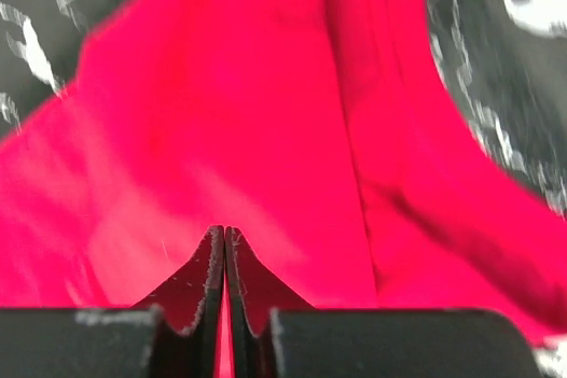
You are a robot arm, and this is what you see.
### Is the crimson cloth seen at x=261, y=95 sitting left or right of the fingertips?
Right, as far as I can tell.

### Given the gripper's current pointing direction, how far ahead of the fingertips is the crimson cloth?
Roughly 69 mm ahead of the tips.

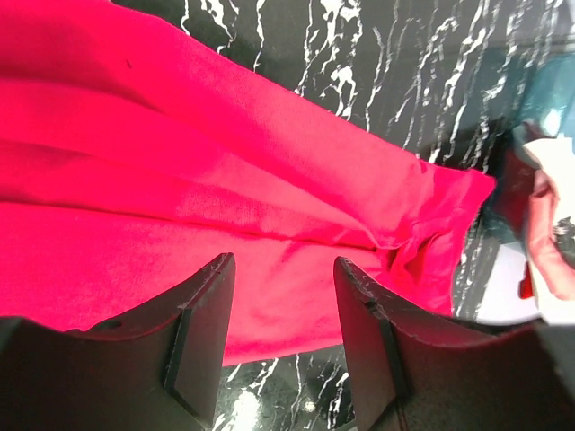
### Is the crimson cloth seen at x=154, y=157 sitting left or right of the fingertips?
Left, as far as I can tell.

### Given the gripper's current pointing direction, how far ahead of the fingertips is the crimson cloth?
Roughly 68 mm ahead of the tips.

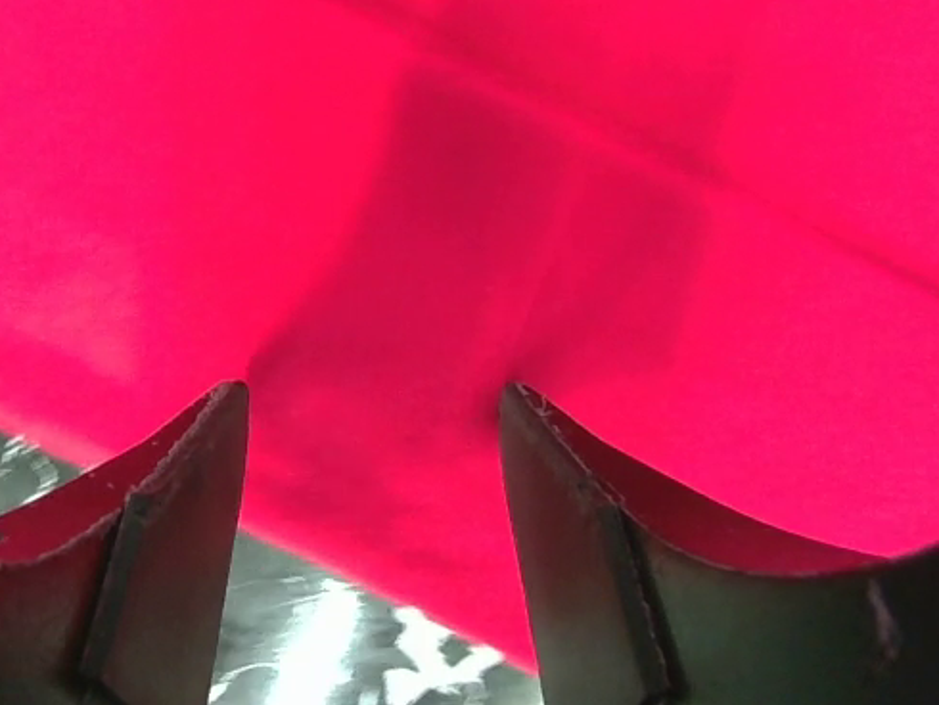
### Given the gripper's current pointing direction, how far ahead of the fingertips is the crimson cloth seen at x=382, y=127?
Roughly 29 mm ahead of the tips.

